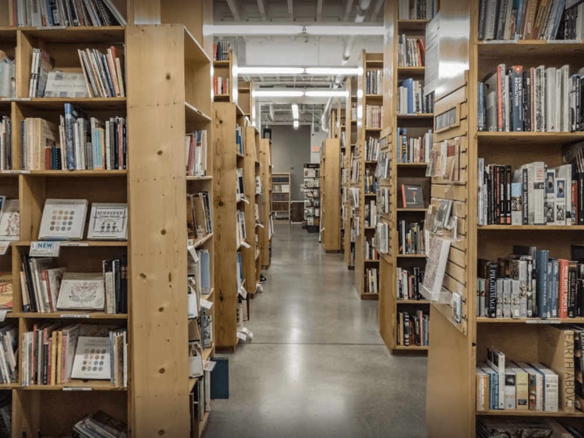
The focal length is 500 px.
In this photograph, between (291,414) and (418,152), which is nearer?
(291,414)

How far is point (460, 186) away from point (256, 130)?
4605mm

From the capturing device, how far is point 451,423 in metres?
2.73

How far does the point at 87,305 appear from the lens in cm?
287

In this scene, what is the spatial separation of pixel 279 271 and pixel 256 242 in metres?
2.32

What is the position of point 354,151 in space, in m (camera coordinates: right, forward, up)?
(1.12, 8.92, 1.21)

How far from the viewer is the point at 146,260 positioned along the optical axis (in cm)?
272

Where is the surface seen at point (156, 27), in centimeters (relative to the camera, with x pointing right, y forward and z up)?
(-72, 268, 102)

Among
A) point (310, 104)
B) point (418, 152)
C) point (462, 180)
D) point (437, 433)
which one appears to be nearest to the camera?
point (462, 180)

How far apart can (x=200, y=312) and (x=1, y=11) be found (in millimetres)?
2268

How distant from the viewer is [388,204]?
15.9 ft

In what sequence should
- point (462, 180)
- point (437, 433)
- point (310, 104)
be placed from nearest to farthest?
point (462, 180)
point (437, 433)
point (310, 104)

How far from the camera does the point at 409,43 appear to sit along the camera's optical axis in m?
4.88

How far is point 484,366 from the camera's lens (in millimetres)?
2706

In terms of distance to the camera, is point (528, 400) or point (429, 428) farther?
point (429, 428)

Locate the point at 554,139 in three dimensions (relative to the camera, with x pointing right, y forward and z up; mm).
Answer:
(1366, 2572, 412)

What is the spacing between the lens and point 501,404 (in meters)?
2.56

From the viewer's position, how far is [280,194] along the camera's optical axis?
68.1 ft

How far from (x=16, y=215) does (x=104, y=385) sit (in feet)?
3.67

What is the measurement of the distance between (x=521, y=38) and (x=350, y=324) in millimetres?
4071

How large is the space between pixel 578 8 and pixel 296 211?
18994 mm

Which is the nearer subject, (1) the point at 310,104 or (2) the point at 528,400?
(2) the point at 528,400

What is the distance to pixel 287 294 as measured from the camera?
7529mm
